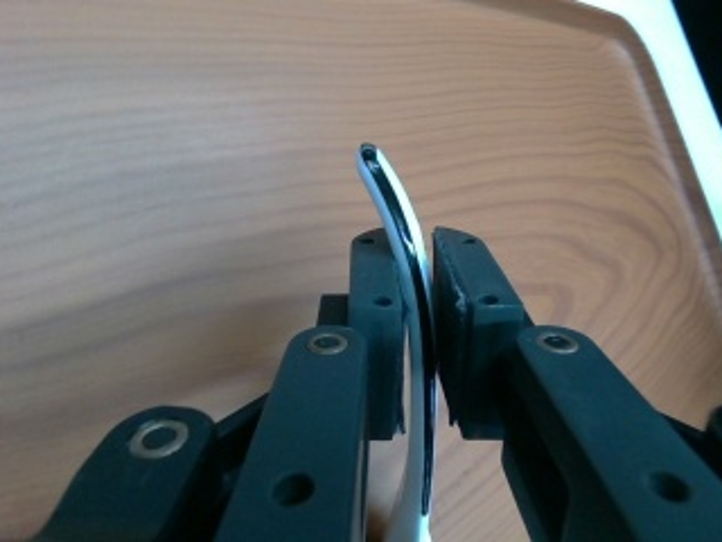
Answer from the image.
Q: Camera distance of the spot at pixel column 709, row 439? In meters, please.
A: 0.059 m
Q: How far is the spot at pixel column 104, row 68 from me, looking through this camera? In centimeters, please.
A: 11.2 cm
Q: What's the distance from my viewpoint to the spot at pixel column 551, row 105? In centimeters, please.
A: 23.1 cm
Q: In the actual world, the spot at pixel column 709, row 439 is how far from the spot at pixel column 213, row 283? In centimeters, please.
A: 9.7 cm
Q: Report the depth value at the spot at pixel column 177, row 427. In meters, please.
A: 0.061 m
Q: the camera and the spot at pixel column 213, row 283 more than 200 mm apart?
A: no
